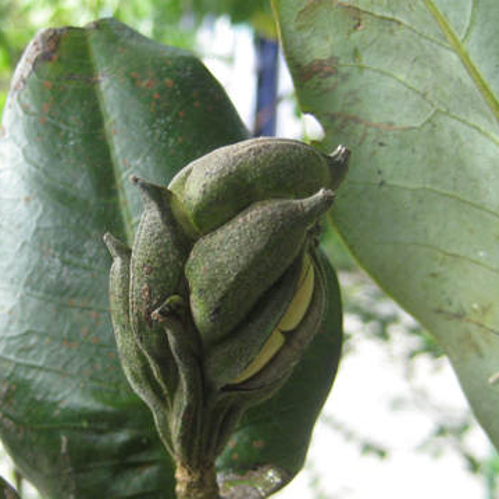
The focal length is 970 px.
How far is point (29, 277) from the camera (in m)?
0.212
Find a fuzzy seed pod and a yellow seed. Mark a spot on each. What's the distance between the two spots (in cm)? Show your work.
Fuzzy seed pod: at (221, 287), depth: about 14.4 cm
Yellow seed: at (299, 298), depth: about 15.5 cm
Offset across the image: about 1.3 cm
Depth offset = 15.5 - 14.4 = 1.1 cm
Distance = sqrt(offset across the image^2 + depth offset^2) = sqrt(1.3^2 + 1.1^2) = 1.7 cm
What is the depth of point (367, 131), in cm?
20.1
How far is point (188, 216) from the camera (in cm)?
14.9
